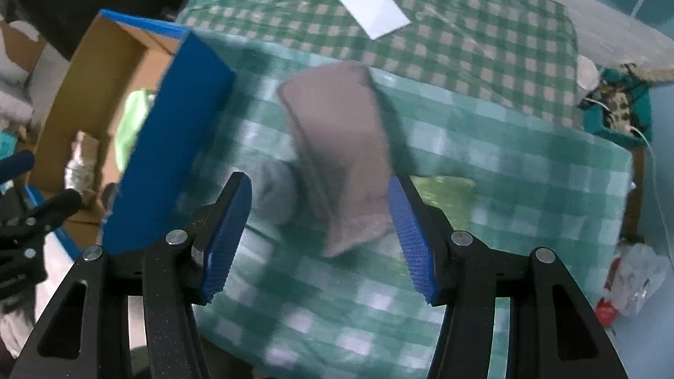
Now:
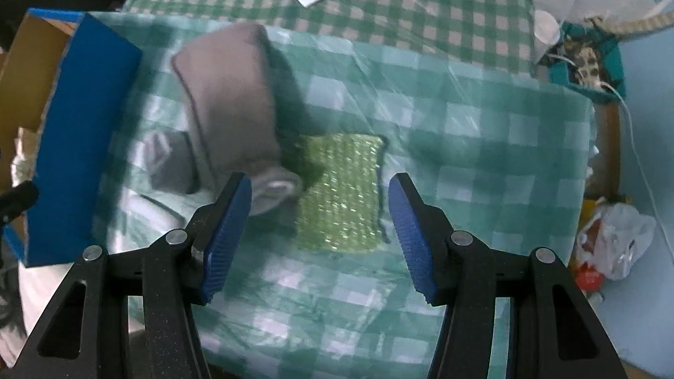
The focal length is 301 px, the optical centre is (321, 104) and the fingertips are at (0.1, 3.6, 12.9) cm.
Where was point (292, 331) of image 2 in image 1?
[374, 348]
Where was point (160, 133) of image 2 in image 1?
[269, 163]
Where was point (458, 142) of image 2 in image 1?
[531, 186]
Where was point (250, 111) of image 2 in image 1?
[367, 152]
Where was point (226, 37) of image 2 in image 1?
[337, 75]
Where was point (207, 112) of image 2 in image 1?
[322, 148]
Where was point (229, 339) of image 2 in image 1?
[308, 357]
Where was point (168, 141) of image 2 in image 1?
[278, 173]
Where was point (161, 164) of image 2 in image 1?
[271, 195]
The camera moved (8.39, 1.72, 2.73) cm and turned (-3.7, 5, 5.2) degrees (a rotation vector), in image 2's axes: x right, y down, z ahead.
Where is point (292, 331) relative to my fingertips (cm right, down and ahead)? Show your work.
In image 1: (374, 348)
Lens distortion: too large to triangulate
Estimated depth ≈ 22.7 cm
Right of the camera ≈ -2.7 cm
Down from the camera ≈ 21.8 cm
From the fingertips = (right, down, depth) − fingertips = (-2.7, 21.8, 22.7) − (0.1, 3.6, 12.9) = (-2.8, 18.2, 9.8) cm
Between the fingers? no
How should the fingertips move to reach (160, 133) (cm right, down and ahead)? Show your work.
In image 1: (269, 163)
Lens distortion: too large to triangulate
Estimated depth ≈ 26.0 cm
Right of the camera ≈ -15.4 cm
Down from the camera ≈ 2.8 cm
From the fingertips = (right, down, depth) − fingertips = (-15.4, 2.8, 26.0) − (0.1, 3.6, 12.9) = (-15.5, -0.8, 13.1) cm
Between the fingers? no
